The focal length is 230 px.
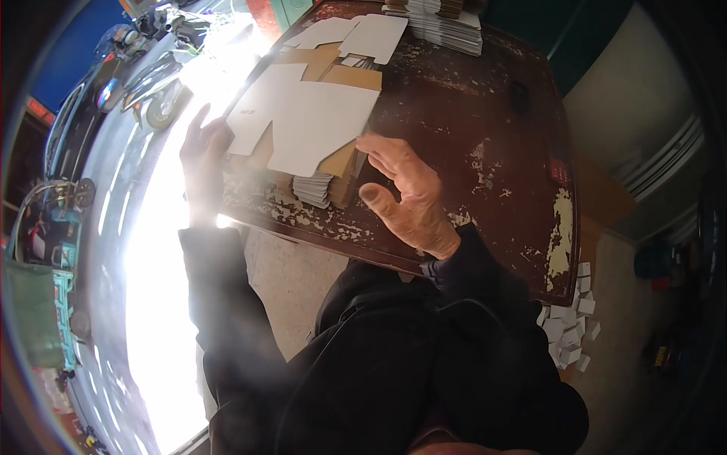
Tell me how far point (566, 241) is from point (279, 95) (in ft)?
1.99

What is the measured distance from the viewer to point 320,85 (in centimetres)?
26.5

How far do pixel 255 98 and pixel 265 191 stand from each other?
18.4cm

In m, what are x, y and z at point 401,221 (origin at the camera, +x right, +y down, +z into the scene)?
(0.040, -0.005, 0.217)

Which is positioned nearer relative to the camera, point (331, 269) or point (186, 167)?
point (186, 167)

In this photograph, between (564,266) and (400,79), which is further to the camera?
(400,79)

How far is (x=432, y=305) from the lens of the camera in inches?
14.93

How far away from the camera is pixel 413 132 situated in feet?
1.38

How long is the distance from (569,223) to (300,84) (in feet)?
1.94

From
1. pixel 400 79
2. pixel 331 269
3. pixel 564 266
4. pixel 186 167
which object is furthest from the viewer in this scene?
pixel 331 269

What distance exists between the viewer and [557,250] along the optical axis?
1.168ft

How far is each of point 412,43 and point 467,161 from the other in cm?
39.2

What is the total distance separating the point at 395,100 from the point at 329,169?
0.32m

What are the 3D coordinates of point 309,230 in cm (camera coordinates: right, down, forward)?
(-8.3, 0.7, 38.9)

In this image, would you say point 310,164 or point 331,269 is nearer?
point 310,164

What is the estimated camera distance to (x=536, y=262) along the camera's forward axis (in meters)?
0.35

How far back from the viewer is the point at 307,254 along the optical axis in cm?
112.4

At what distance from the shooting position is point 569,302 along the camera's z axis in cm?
31.6

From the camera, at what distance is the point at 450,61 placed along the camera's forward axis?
46.6cm

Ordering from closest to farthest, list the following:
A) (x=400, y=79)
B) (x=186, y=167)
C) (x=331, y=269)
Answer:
(x=186, y=167), (x=400, y=79), (x=331, y=269)

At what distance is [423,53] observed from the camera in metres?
0.48

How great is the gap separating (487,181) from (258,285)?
1099 mm

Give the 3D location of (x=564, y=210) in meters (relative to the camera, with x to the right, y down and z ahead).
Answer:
(0.460, -0.036, 0.370)
